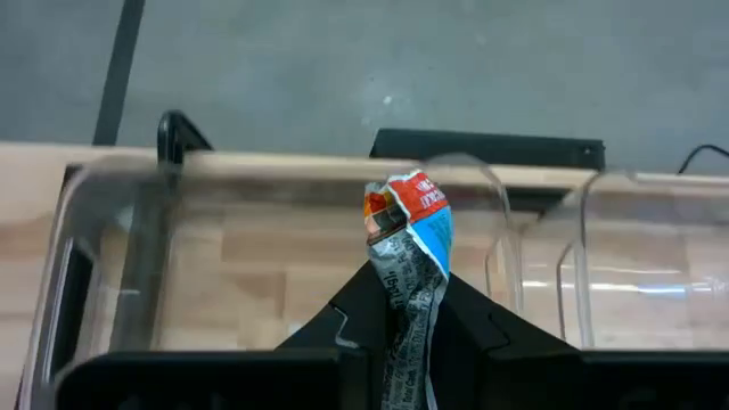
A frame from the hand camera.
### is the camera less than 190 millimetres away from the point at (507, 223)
no

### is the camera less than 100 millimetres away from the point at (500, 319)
yes

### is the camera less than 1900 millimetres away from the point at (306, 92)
yes

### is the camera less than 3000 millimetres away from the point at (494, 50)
yes

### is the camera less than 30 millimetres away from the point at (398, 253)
no

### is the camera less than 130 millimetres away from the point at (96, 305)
no

